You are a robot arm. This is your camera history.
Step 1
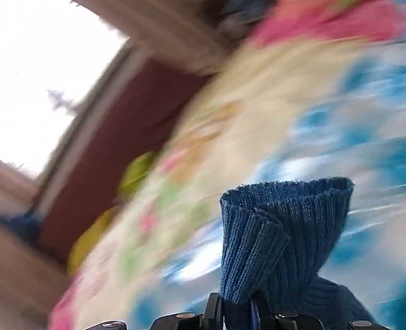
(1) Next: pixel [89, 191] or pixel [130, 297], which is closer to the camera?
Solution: Pixel [130, 297].
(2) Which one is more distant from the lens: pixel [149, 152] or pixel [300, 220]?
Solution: Pixel [149, 152].
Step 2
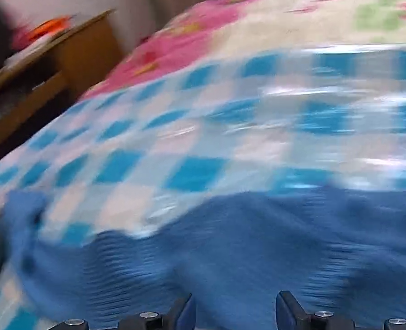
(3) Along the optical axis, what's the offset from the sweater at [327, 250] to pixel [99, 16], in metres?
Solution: About 1.16 m.
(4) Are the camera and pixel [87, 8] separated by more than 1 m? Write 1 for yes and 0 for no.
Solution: 1
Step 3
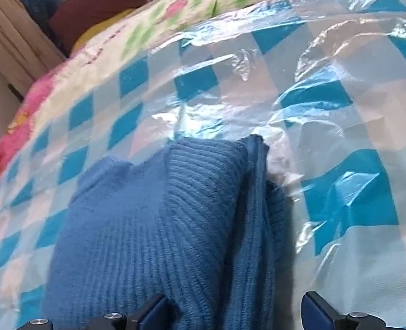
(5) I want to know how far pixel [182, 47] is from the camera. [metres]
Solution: About 0.45 m.
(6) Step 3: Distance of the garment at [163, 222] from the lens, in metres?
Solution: About 0.18 m.
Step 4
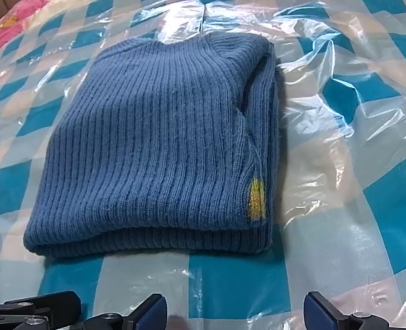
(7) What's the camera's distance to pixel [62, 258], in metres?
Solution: About 0.21 m.
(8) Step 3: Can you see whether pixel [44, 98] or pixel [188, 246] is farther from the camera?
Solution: Pixel [44, 98].
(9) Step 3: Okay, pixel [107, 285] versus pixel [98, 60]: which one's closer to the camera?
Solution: Pixel [107, 285].
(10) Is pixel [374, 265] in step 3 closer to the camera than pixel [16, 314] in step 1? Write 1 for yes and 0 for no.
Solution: 1
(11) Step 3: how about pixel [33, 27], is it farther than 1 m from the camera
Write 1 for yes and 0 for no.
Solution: 1
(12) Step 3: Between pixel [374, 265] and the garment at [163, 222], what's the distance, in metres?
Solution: About 0.11 m.
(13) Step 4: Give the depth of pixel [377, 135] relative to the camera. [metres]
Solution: About 0.18 m.
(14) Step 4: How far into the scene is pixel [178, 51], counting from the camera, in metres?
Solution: About 0.32 m.
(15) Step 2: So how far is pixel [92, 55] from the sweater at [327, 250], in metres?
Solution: About 1.39 m.
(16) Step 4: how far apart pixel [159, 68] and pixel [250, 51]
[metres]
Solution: About 0.07 m.
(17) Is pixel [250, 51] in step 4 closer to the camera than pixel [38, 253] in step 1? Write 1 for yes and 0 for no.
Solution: 1
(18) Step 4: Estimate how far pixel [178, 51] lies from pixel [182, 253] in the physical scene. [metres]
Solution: About 0.20 m.
